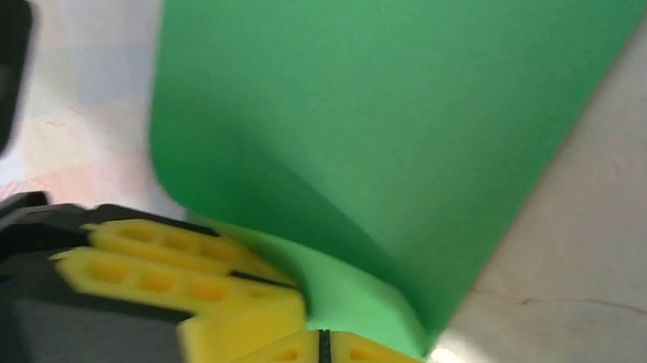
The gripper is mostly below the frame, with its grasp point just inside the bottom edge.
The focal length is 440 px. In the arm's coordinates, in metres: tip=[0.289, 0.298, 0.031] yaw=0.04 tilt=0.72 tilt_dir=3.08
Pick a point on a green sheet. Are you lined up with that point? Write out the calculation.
Green sheet: at (371, 89)
Going straight down, the gripper lands at: (376, 310)
Error right in the picture: about -0.004 m
Error up in the picture: about 0.053 m
Picture right, in the arm's axes = (cos(yaw), sin(yaw)) = (cos(0.04), sin(0.04)) = (0.999, 0.040)
Picture up, in the arm's axes = (-sin(yaw), cos(yaw)) = (-0.040, 0.999)
Move = error right * picture right + error up * picture up = -0.004 * (0.999, 0.040) + 0.053 * (-0.040, 0.999) = (-0.006, 0.053) m
New position = tip + move = (0.289, 0.298) + (-0.006, 0.053) = (0.283, 0.351) m
Distance to move = sqrt((-0.006)^2 + 0.053^2) = 0.053 m
Lined up (within 0.02 m)? 0.053 >= 0.02, so no
